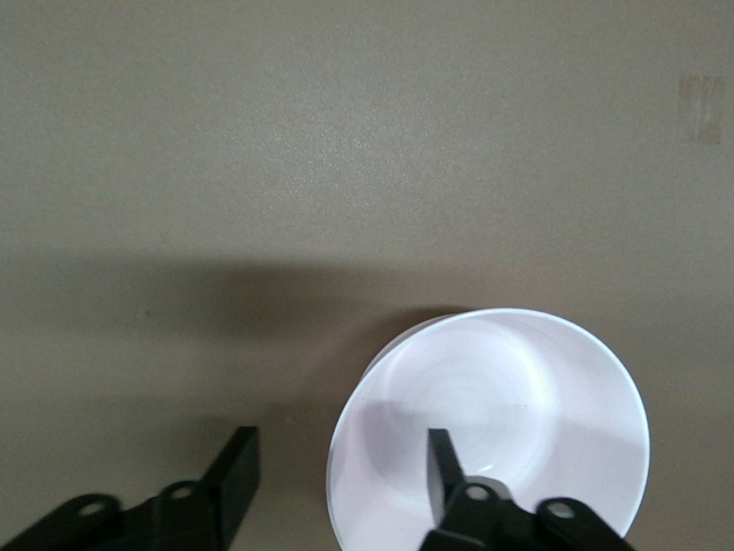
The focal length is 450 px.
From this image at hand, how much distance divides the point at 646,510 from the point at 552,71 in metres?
0.21

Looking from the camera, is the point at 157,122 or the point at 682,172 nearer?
the point at 157,122

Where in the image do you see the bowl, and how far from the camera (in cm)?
(516, 401), 19.7 cm

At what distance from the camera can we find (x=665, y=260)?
198 mm

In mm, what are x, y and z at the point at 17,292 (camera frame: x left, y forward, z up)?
(135, 168, -4)

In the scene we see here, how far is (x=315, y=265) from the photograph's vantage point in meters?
0.18

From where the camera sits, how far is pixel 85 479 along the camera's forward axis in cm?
18.1

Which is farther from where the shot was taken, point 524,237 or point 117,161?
point 524,237

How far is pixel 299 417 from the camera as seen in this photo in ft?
0.62

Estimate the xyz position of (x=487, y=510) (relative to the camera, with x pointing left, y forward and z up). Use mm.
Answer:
(-28, 106, -55)

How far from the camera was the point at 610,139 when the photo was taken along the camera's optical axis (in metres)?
0.19

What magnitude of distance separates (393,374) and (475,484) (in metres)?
0.08

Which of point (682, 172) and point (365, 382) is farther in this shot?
point (682, 172)

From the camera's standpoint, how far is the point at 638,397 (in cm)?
16.2

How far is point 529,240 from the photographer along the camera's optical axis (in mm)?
190

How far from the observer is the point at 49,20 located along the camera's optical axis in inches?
6.19

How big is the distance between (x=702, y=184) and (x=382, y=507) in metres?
0.20

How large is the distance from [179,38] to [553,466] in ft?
0.77
